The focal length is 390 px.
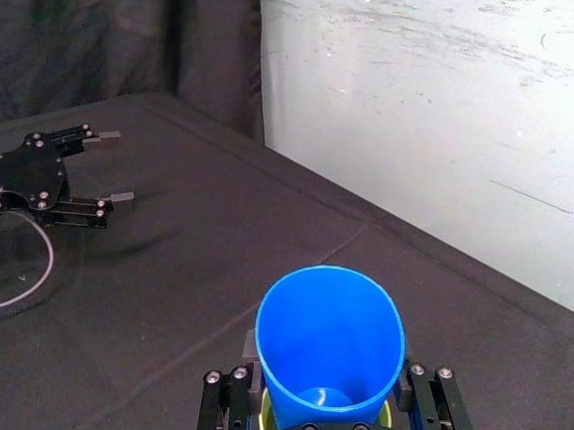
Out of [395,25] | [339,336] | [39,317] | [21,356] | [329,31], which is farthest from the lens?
[329,31]

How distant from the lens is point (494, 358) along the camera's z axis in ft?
1.030

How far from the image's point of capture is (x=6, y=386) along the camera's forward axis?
29.5 centimetres

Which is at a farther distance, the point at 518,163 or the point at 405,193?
the point at 405,193

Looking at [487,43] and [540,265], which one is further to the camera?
[540,265]

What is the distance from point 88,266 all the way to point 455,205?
59.4 cm

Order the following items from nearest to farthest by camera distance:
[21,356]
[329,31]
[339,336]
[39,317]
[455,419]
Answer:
[455,419] < [339,336] < [21,356] < [39,317] < [329,31]

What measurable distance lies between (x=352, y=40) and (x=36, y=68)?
1.836 ft

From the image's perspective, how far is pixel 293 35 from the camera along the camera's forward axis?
0.860 metres

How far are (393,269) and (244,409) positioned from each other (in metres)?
0.284

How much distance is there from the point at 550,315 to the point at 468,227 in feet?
1.199

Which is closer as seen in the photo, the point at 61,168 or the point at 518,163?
the point at 61,168

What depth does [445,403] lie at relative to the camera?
14.2 centimetres

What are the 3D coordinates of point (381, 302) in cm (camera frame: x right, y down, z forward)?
(4.1, 3.8, 16.7)

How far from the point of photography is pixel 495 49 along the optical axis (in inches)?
21.81

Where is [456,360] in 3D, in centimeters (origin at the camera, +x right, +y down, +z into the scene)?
(14.0, 12.0, 31.2)

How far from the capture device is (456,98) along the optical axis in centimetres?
62.6

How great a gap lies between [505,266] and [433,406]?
61.9 centimetres

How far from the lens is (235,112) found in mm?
883

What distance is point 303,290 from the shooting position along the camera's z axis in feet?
0.582

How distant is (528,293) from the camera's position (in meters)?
0.370

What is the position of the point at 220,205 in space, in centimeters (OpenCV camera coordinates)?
(-8.2, -1.1, 48.9)

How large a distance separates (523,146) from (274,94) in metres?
0.607
